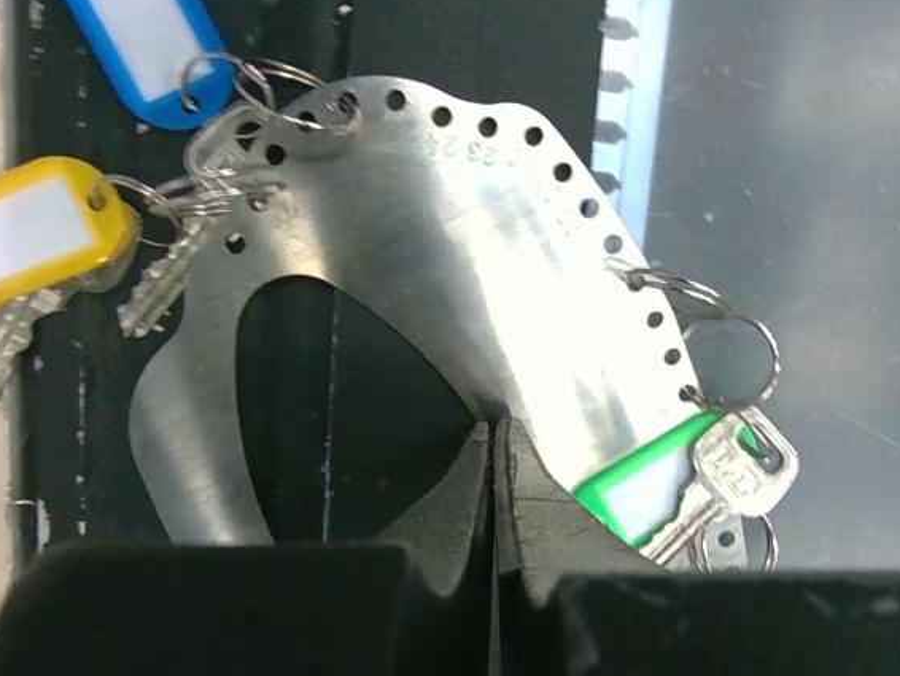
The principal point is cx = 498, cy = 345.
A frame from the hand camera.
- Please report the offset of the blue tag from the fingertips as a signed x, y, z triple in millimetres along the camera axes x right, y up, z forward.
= (-68, 84, -20)
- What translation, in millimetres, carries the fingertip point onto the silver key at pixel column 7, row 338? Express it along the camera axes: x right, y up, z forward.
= (-99, 21, -12)
